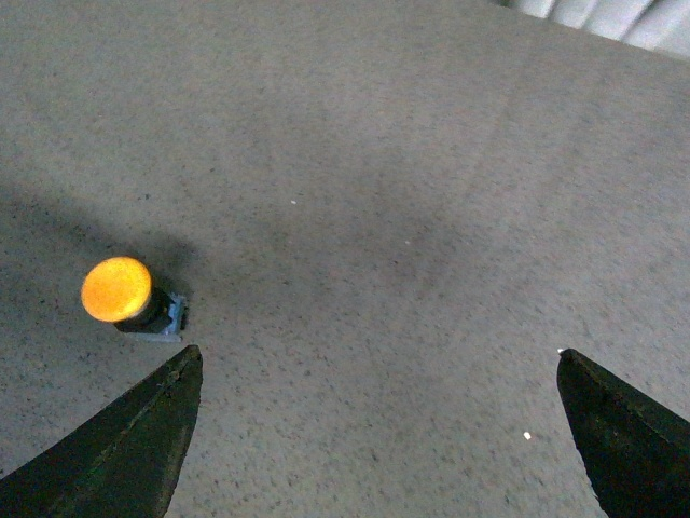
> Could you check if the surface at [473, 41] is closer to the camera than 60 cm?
yes
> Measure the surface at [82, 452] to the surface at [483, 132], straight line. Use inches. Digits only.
15.4
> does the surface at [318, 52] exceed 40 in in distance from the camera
no
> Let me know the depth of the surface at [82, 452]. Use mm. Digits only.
65
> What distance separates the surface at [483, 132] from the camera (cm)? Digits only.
38.6
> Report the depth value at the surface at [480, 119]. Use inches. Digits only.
15.4
